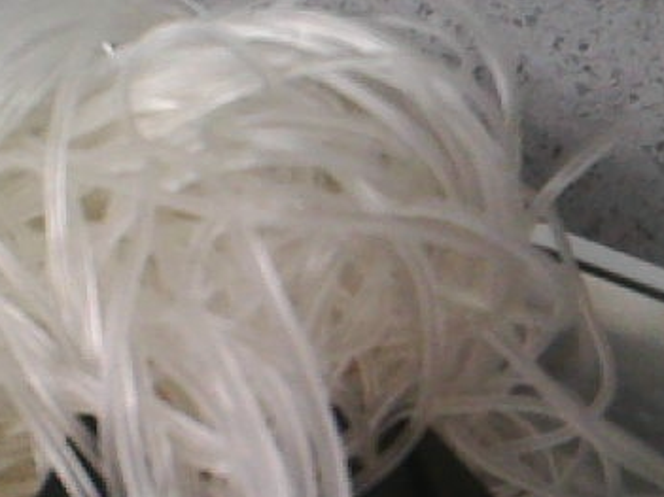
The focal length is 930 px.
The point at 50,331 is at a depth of 101 millimetres.
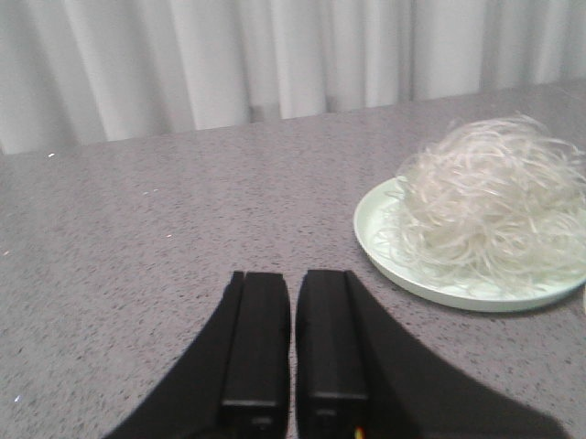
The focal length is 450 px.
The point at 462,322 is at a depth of 302 millimetres.
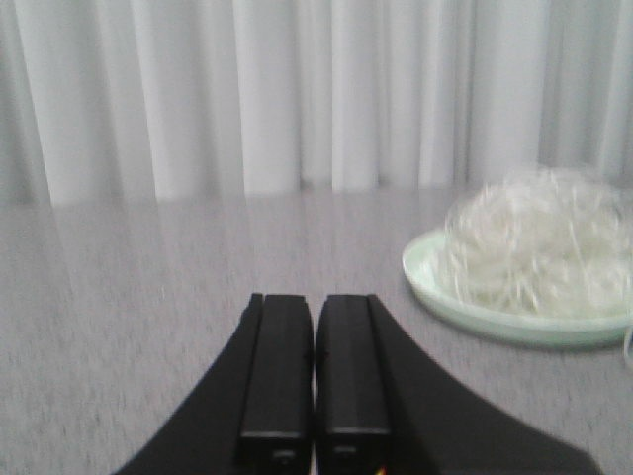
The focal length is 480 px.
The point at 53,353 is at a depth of 321 millimetres.
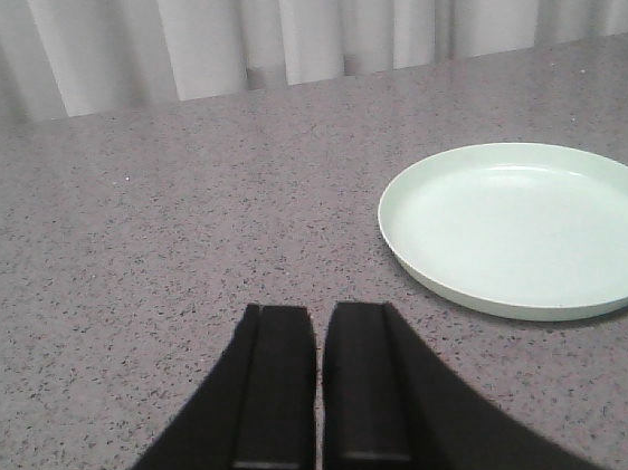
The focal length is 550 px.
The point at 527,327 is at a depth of 298 millimetres.
